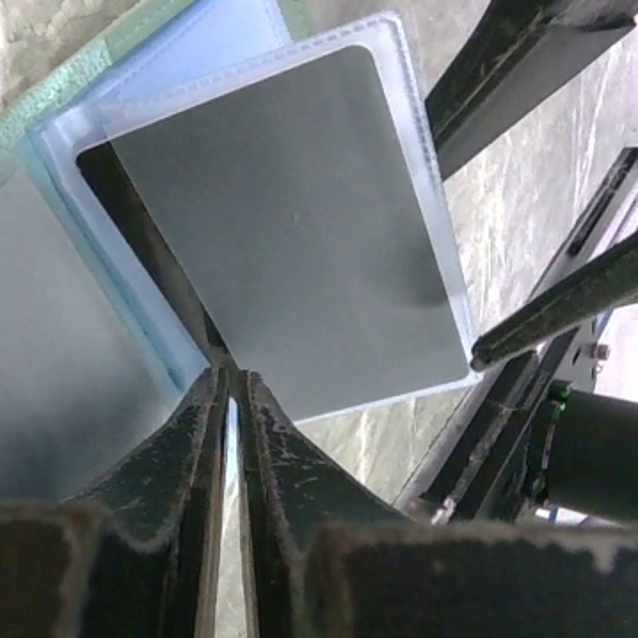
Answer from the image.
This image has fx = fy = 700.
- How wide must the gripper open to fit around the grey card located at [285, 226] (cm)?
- About 5.1 centimetres across.
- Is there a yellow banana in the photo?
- No, there is no banana in view.
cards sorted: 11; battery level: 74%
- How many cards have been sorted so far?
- 11 cards
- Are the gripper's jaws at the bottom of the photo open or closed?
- The gripper's jaws are closed, or very nearly so, with their tips together.
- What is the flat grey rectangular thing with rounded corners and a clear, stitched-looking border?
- It looks like a grey sheet or card inside a clear plastic sleeve.
